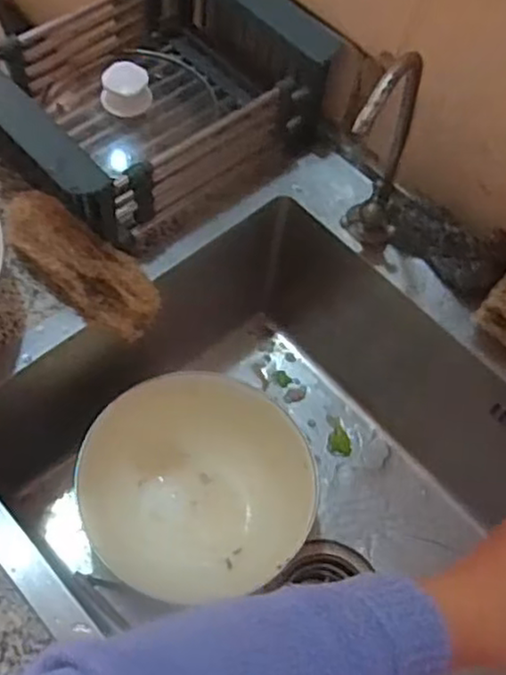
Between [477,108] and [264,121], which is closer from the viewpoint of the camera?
[477,108]

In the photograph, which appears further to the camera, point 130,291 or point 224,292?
point 224,292

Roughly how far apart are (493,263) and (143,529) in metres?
0.37

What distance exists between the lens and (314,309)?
713 millimetres

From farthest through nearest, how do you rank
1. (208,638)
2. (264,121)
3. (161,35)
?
(161,35) → (264,121) → (208,638)

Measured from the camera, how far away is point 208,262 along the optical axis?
0.69 meters

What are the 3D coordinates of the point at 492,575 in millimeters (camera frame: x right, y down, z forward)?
(106, 108, 317)

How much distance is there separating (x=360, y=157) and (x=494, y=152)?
5.43 inches

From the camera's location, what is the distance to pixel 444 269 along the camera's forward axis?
0.60 meters

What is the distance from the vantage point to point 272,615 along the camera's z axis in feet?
0.86

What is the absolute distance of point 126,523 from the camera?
0.62 m

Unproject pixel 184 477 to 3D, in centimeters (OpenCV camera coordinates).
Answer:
(-6.7, 13.7, 66.3)

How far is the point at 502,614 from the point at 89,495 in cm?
40.3

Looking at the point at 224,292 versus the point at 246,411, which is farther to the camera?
the point at 224,292

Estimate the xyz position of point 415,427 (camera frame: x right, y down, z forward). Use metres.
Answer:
(0.156, 0.091, 0.696)

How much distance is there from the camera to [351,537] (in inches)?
25.94

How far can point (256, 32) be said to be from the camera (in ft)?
2.03

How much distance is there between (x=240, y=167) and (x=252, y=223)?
0.220 feet

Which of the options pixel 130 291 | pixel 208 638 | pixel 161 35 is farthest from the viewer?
pixel 161 35

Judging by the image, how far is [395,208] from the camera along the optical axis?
597mm

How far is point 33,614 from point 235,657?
244 millimetres

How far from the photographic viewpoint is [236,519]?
0.64 metres

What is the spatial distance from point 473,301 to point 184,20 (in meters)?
0.36
